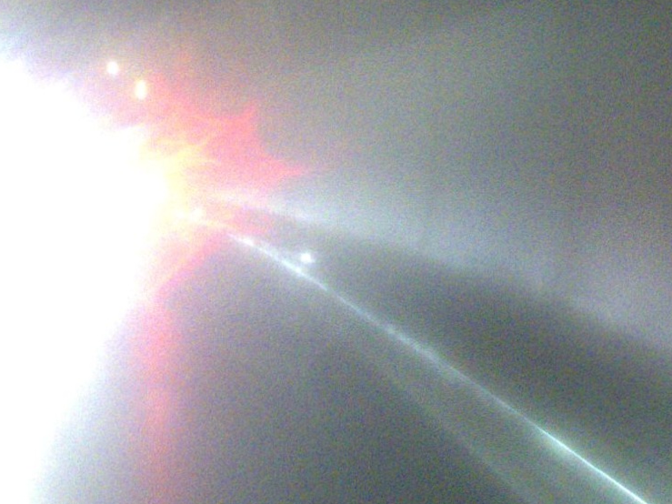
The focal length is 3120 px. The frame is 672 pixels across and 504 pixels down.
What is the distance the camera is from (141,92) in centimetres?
2958

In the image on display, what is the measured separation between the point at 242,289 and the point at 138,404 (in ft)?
4.78

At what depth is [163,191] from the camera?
2960 cm

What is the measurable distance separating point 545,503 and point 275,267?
645 inches

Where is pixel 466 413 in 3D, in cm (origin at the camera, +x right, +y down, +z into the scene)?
(72, 89, 1731)

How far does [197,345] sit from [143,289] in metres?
0.74

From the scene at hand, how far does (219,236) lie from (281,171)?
0.86m

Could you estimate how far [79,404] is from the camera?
29351mm

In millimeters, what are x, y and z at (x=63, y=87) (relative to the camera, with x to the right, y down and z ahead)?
(-2591, -1549, 29499)

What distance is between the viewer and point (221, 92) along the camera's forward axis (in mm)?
29571

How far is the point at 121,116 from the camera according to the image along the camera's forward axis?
2948cm

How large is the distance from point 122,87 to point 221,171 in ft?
4.04

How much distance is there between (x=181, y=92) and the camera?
29.6 meters

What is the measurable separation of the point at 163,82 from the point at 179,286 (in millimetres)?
1920

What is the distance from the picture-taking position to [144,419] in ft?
96.9

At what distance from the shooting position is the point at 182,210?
97.1 ft

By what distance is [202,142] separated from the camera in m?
29.6

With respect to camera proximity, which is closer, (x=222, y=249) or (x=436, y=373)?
(x=436, y=373)

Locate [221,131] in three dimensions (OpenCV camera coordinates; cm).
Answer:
(-109, -113, 2959)

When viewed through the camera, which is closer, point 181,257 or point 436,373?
point 436,373
